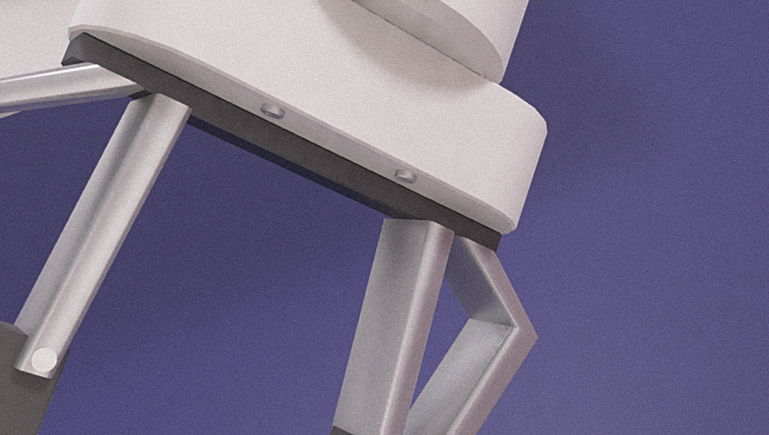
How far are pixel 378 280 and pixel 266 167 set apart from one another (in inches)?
49.44

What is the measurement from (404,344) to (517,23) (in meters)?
0.08

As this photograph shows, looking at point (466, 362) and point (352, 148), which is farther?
point (466, 362)

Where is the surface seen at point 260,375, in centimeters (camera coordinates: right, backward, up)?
(-17.6, -130.1, -22.5)

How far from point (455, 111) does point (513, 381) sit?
1.14m

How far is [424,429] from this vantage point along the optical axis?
8.82 inches

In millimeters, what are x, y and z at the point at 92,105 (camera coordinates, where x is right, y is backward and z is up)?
(-484, -1519, 185)

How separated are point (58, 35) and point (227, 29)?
21.08 inches

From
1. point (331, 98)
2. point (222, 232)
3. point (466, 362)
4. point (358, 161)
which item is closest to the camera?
point (331, 98)

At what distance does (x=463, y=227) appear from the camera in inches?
8.78

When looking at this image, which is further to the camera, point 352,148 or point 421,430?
point 421,430

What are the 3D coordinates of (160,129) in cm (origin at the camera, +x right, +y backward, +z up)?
(-4.4, -18.0, 1.7)

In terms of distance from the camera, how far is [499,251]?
139.1 centimetres

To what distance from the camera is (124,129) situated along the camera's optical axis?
18.9cm

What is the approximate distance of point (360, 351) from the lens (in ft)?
0.73

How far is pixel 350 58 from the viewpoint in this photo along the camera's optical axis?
18.8 centimetres

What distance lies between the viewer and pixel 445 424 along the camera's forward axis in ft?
0.72

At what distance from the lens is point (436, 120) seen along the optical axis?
0.651 feet

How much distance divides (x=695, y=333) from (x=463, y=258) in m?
1.20

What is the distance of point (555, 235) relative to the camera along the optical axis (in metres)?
1.40

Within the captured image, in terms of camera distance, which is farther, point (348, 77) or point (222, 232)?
point (222, 232)

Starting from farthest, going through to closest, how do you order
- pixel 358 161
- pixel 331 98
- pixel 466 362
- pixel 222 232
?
pixel 222 232 > pixel 466 362 > pixel 358 161 > pixel 331 98
